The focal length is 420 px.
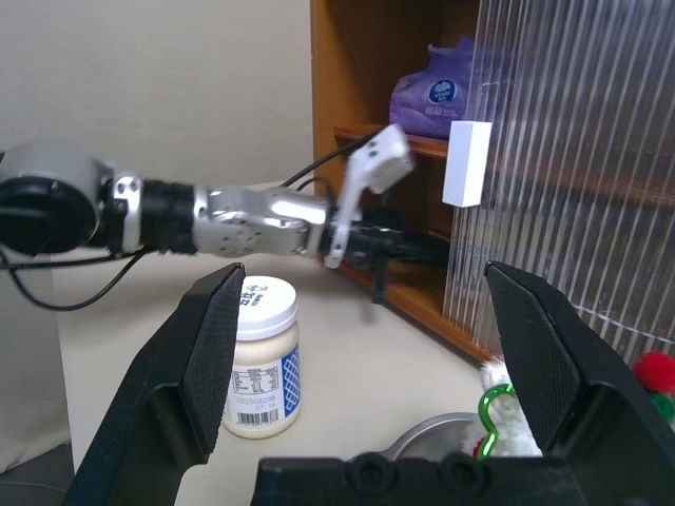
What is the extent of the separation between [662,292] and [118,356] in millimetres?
386

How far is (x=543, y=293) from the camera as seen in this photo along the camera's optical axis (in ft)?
0.284

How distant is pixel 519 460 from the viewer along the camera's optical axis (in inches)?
2.40

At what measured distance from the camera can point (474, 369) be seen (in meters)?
0.337

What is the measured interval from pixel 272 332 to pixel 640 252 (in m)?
0.213

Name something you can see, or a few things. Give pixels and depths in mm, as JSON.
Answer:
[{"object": "purple box", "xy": [431, 95], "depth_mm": 373}]

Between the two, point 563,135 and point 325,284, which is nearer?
point 563,135

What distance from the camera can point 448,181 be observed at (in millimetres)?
297

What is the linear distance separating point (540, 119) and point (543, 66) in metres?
0.030

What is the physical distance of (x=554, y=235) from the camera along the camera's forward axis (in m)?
0.264

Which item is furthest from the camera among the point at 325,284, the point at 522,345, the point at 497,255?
the point at 325,284

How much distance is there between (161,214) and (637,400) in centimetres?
31.0

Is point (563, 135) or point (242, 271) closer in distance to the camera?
point (242, 271)

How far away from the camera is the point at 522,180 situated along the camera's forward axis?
27.2cm

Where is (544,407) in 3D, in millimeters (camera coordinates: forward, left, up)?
(77, -40, -29)

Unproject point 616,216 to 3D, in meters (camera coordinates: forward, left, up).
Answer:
(0.234, -0.162, 0.020)

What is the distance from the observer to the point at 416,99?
38.3 centimetres

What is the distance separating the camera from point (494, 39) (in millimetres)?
265
